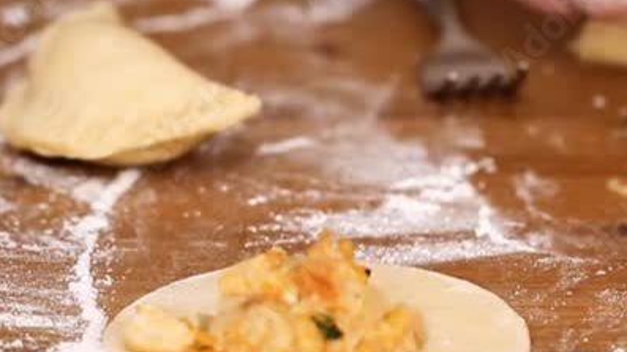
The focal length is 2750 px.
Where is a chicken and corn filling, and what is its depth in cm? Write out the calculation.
Position in the image: (291, 318)
Opposite edges: (127, 327), (417, 314)
Apparent size = √((417 − 127)² + (327 − 314)²) = 290 px
True size ≈ 7.1 cm
Depth = focal length × true size / apparent size = 2750 × 7.1 / 290 = 67.3 cm
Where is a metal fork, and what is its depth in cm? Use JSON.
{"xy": [443, 11], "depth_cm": 86.6}
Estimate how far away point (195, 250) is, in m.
0.731
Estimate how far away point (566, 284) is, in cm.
71.2
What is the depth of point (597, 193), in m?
0.764
